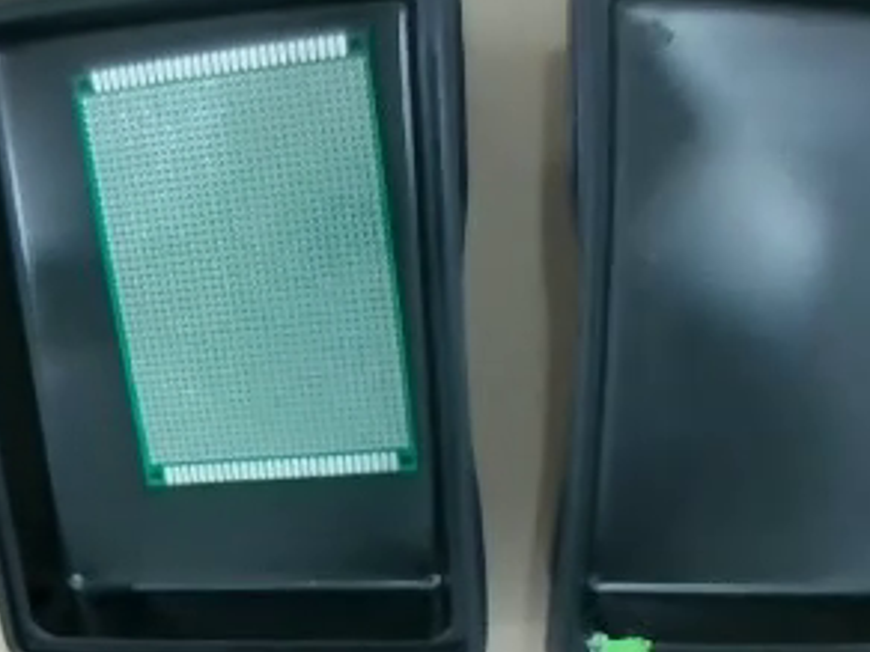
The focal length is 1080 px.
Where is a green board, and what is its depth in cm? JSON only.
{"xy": [239, 183], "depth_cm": 27.9}
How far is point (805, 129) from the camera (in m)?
0.253
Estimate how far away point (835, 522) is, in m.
0.286
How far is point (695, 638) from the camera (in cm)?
28.5
